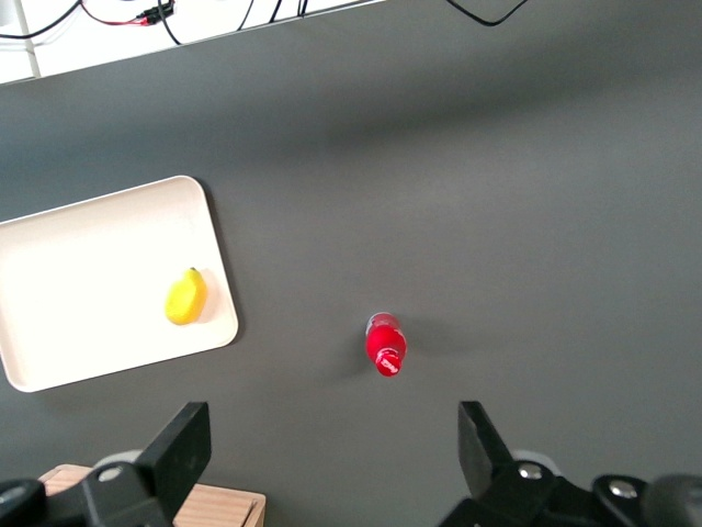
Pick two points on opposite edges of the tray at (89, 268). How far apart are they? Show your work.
Real span ≈ 26.3 cm
Opposite edges: (84, 201), (126, 367)
Apparent span = √((126 − 84)² + (367 − 201)²) = 171 px
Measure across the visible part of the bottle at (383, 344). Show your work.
Real span ≈ 5.0 cm
Opposite edges: (365, 344), (406, 344)
Apparent span = 406 − 365 = 41 px
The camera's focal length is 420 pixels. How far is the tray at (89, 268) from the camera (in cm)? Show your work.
Depth = focal length × real span ÷ apparent span = 420 × 26.3 ÷ 171 = 64.6 cm
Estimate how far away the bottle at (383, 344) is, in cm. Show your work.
Depth = focal length × real span ÷ apparent span = 420 × 5.0 ÷ 41 = 51.2 cm
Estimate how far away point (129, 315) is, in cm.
64.6
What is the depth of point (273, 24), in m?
0.625
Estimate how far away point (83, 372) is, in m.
0.651
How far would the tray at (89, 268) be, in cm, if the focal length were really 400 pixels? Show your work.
Depth = focal length × real span ÷ apparent span = 400 × 26.3 ÷ 171 = 61.5 cm
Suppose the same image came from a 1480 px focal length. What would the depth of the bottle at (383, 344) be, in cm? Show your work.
Depth = focal length × real span ÷ apparent span = 1480 × 5.0 ÷ 41 = 180.5 cm
